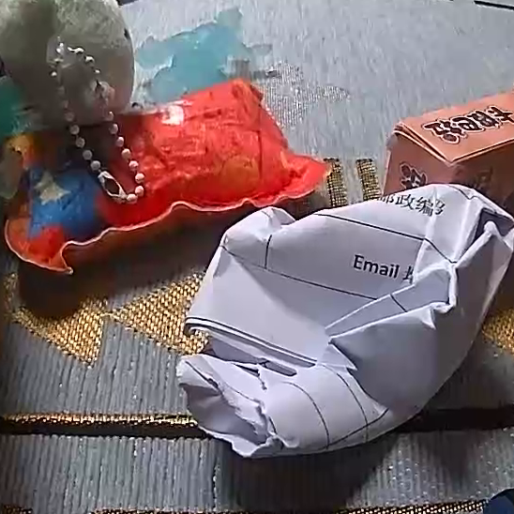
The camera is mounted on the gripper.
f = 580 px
To tow the orange carton at [491, 146] toward the nearer side edge of the picture, do you pull it left?
No.
Splitting the image down the middle, would the left piece hold more or less of the green plush than the right piece?
More.
